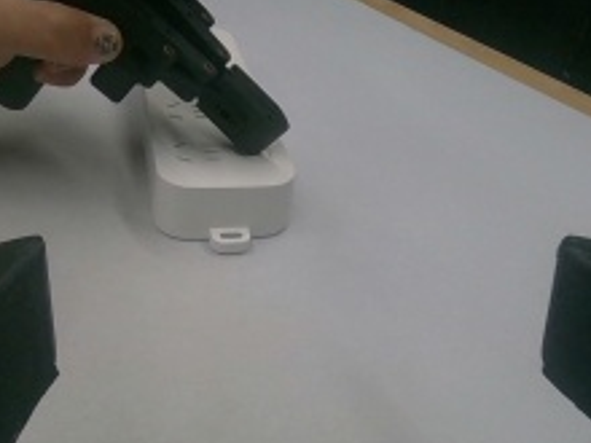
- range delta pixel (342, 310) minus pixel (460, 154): -137 mm
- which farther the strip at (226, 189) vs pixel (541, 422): the strip at (226, 189)
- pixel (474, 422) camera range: 221 mm
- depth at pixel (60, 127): 339 mm
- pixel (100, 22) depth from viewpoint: 231 mm
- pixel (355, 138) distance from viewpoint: 385 mm
